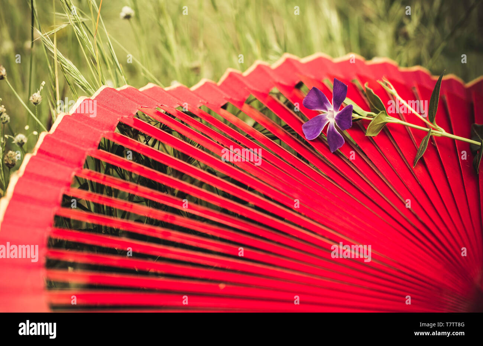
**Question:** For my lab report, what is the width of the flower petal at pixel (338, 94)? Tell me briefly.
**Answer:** About 0.007 m, judging by the image.

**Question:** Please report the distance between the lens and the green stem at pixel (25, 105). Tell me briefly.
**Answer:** Approximately 0.223 m.

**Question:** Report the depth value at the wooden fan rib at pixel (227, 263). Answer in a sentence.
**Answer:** I'd say 0.177 m.

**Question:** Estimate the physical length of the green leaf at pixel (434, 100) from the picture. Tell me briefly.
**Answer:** Approximately 0.026 m.

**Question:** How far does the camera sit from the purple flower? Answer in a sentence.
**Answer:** Its depth is about 0.215 m.

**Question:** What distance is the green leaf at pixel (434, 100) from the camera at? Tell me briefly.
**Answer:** Close to 0.203 m.

